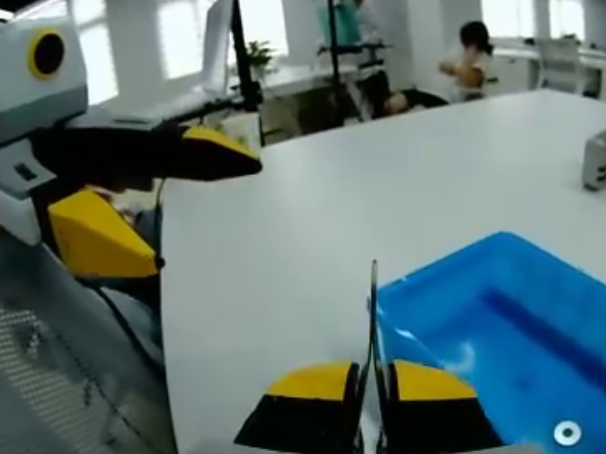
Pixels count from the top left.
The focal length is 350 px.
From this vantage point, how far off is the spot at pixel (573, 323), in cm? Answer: 17.1 centimeters
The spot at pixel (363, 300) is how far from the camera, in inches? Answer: 10.8 inches
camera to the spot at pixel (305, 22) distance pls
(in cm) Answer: 399.3 centimeters
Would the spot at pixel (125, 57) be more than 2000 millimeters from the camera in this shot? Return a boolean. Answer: True
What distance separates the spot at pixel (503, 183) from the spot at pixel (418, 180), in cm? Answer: 11.5 centimeters
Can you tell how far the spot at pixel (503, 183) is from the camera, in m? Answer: 0.395 meters
